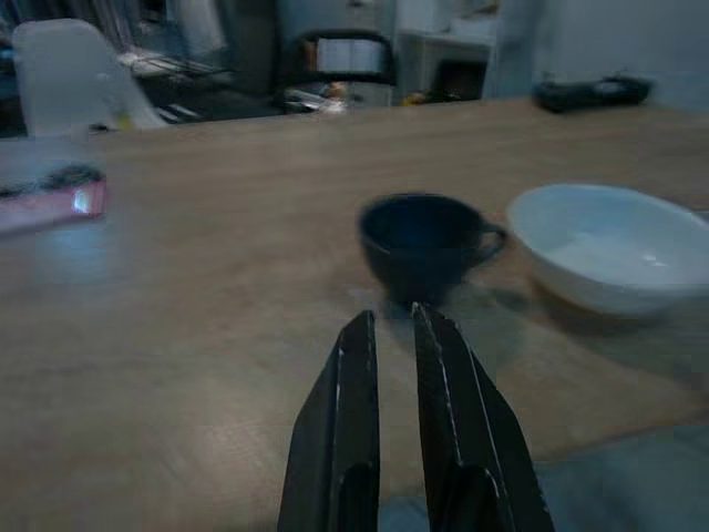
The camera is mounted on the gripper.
distance camera to the spot at (53,208)	46.4 cm
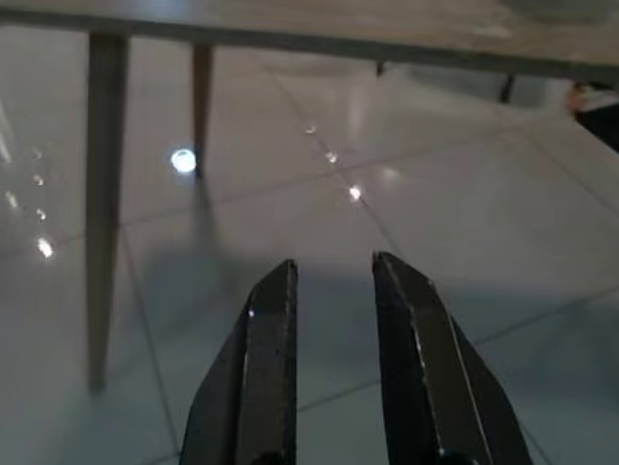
distance camera to the spot at (40,3)	44.0 cm
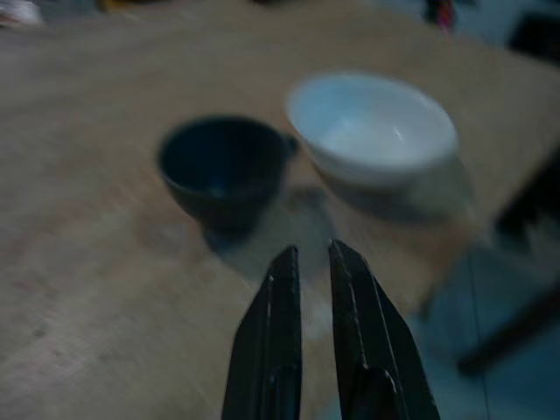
distance camera to the bowl near (371,128)	37.5 cm
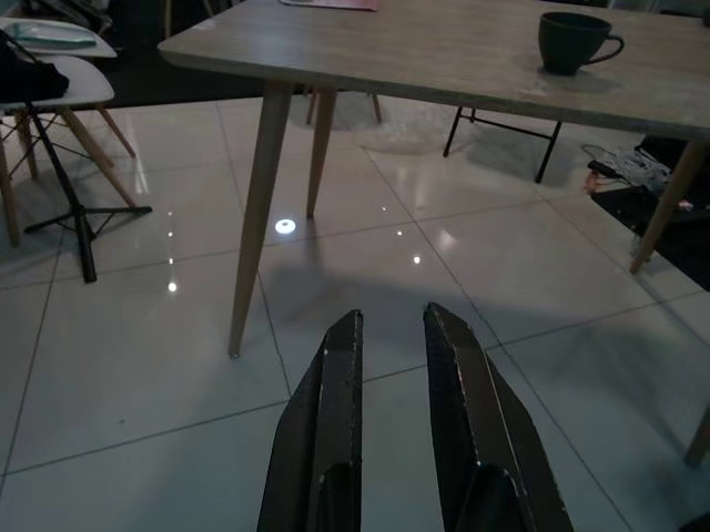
distance camera to the spot at (91,235)	125.9 cm
